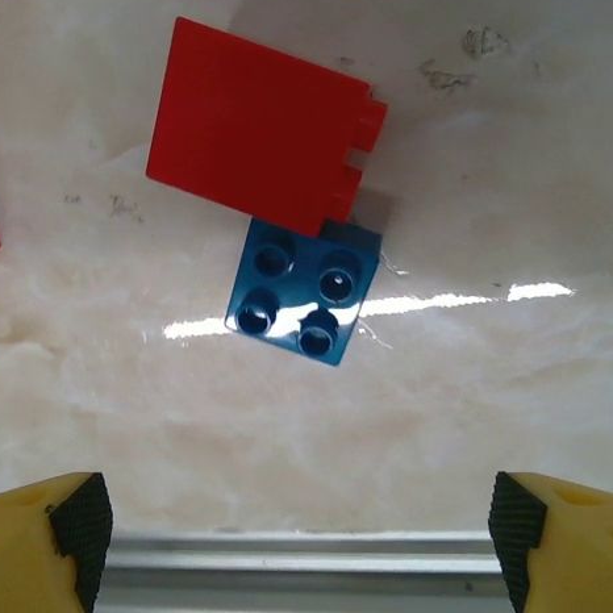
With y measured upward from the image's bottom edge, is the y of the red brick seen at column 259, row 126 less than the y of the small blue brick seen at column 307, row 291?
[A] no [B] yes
[A]
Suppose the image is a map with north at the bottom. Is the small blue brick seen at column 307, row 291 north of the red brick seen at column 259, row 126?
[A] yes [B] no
[A]
